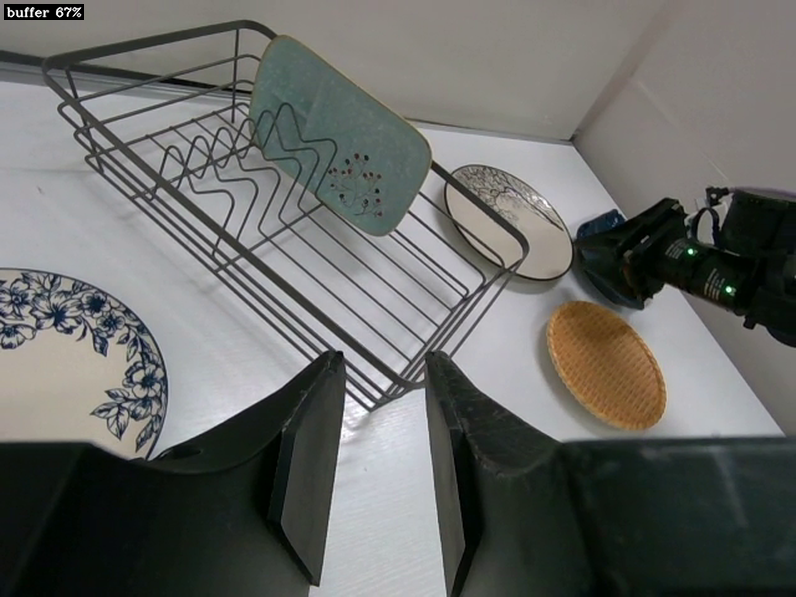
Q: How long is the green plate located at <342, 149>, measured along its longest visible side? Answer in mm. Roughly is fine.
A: 211
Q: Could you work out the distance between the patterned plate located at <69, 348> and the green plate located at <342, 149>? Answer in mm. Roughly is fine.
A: 309
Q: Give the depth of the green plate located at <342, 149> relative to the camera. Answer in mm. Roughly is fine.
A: 508
